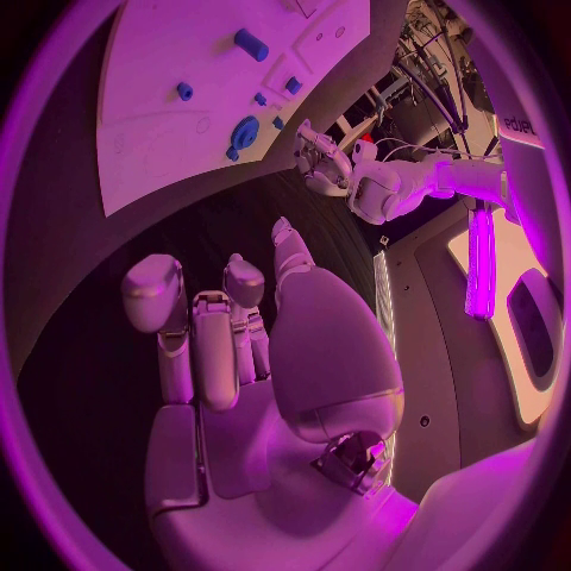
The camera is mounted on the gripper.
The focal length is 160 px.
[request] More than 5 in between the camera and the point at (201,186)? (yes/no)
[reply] Yes
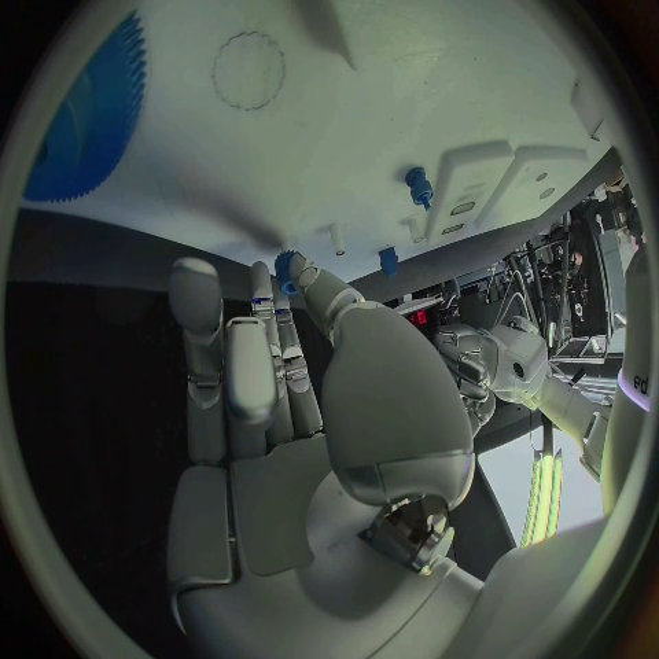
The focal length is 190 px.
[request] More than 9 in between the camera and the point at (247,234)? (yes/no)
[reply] No
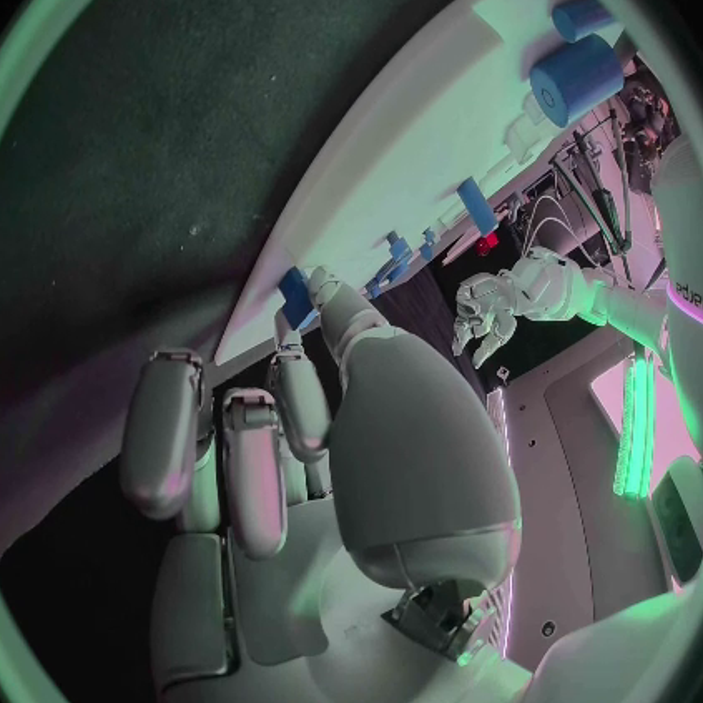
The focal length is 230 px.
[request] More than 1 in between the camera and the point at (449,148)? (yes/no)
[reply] Yes
